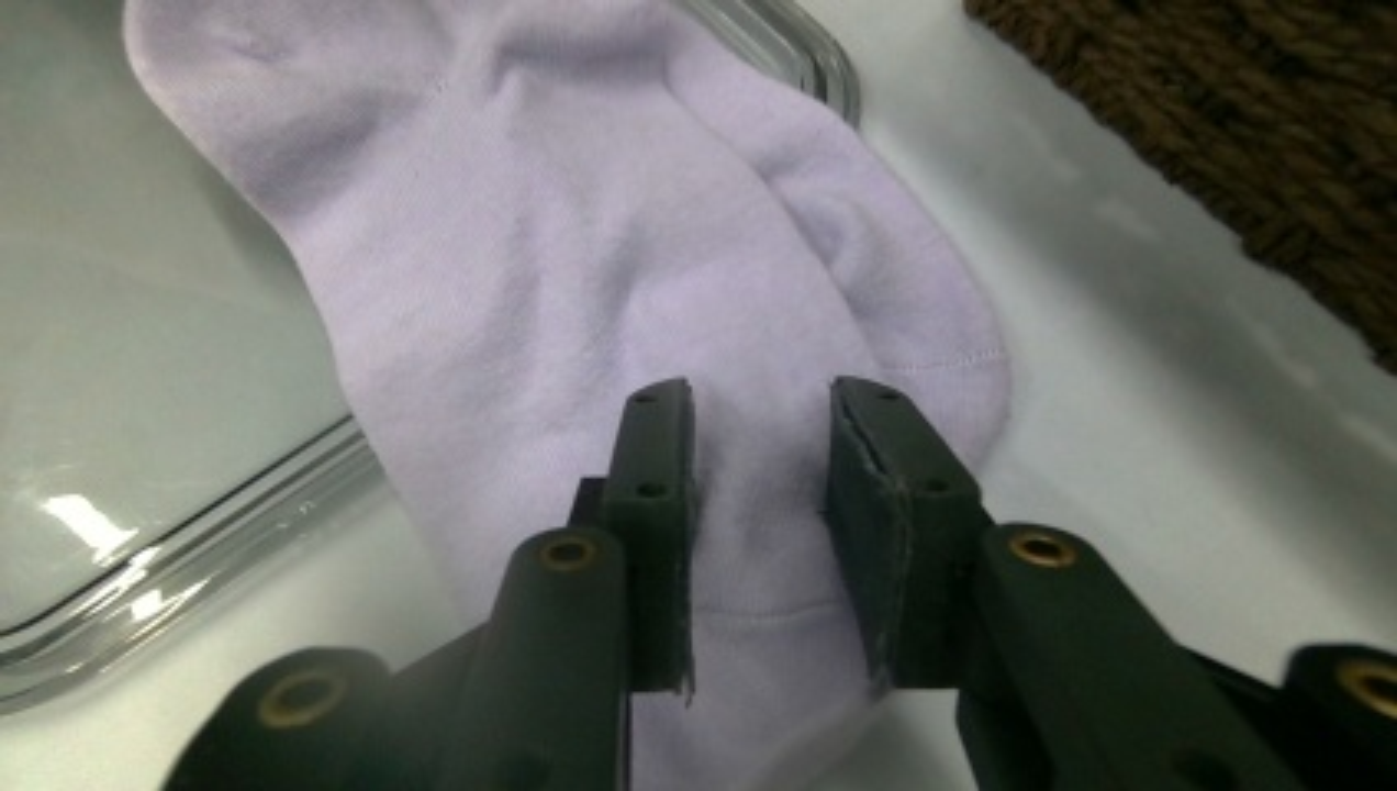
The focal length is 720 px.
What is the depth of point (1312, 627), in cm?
10.6
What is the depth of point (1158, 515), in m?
0.114
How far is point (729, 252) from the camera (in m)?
0.107
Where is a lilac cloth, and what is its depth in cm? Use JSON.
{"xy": [578, 215], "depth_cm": 10.8}
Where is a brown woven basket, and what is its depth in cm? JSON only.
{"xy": [1243, 87], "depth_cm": 11.5}
